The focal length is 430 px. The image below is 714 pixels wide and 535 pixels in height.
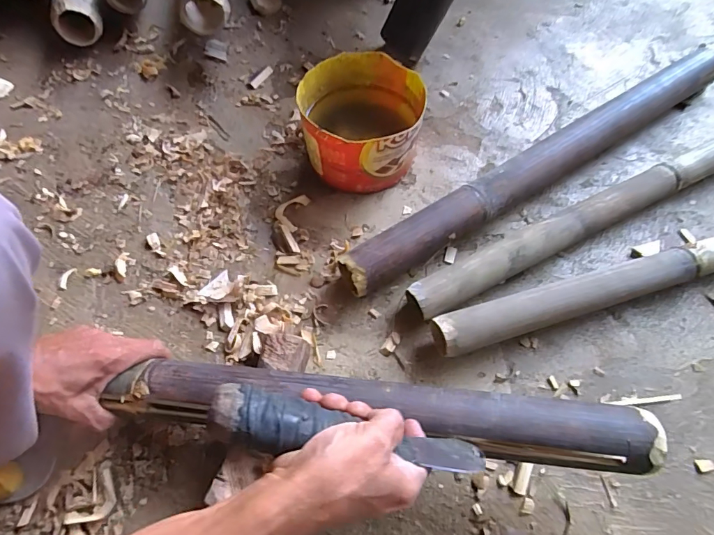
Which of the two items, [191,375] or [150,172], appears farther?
[150,172]

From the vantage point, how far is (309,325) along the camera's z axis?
1.604ft

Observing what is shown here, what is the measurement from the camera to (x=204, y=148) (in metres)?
0.604

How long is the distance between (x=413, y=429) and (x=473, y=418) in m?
0.053

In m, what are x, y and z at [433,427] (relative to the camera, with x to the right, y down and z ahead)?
(0.062, 0.129, 0.351)

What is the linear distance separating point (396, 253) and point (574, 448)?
0.241 meters

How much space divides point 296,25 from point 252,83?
0.467 ft

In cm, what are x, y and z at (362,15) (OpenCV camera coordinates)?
(1.0, -42.6, 73.4)

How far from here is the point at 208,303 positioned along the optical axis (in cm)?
49.2

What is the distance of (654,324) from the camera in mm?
487

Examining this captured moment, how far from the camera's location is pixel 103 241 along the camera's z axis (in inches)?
21.01

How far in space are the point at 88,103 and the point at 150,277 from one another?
322 mm

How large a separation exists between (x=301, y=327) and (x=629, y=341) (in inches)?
14.34

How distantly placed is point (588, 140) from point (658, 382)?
292 mm

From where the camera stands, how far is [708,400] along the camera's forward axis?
1.478 feet

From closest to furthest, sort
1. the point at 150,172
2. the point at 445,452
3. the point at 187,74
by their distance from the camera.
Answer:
the point at 445,452
the point at 150,172
the point at 187,74

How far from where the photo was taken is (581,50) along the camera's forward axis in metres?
0.662

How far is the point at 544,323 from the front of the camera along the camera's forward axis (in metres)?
0.452

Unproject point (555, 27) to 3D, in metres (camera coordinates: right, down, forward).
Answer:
(0.314, -0.380, 0.687)

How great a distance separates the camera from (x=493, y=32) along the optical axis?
2.300 feet

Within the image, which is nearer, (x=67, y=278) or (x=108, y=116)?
(x=67, y=278)

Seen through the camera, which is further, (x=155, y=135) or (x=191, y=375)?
(x=155, y=135)

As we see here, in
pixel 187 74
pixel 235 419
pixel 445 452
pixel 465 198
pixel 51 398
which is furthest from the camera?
pixel 187 74
